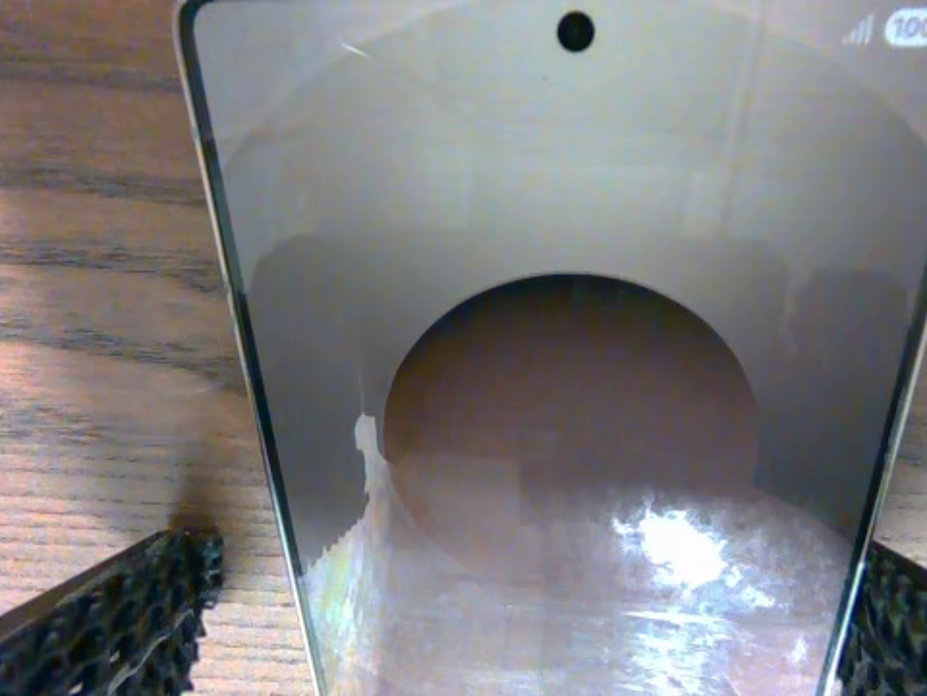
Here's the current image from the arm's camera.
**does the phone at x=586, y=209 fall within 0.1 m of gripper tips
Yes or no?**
Yes

